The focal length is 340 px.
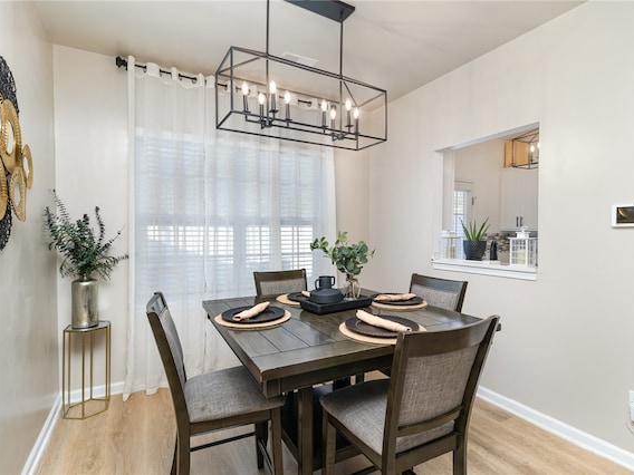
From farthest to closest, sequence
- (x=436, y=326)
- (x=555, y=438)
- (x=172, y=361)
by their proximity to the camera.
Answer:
(x=555, y=438), (x=436, y=326), (x=172, y=361)

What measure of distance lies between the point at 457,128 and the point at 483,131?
251 mm

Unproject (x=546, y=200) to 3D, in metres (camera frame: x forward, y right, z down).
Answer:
(2.35, 1.52, -0.25)

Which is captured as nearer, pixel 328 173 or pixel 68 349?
pixel 68 349

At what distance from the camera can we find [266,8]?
2111mm

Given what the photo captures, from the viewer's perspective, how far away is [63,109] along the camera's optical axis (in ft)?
8.03

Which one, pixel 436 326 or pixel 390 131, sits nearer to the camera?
pixel 436 326

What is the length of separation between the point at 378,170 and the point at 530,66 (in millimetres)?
1641

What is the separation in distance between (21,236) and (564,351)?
3263 mm

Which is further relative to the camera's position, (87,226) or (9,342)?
(87,226)

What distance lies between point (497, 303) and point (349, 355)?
183 centimetres

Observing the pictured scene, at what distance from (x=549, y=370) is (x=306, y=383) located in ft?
6.32

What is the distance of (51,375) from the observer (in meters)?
2.25

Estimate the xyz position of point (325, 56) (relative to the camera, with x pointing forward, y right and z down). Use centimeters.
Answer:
(269, 6, -142)

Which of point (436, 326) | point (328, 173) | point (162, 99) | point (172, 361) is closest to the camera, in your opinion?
point (172, 361)

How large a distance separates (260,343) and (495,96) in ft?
8.24

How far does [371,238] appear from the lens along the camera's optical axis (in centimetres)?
389

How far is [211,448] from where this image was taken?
2.02 metres

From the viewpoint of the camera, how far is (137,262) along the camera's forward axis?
104 inches

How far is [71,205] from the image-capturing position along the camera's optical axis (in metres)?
2.49

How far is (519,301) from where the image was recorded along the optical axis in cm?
252

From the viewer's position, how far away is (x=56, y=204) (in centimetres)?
241

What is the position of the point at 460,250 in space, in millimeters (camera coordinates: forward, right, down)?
(3176, 1301, 117)
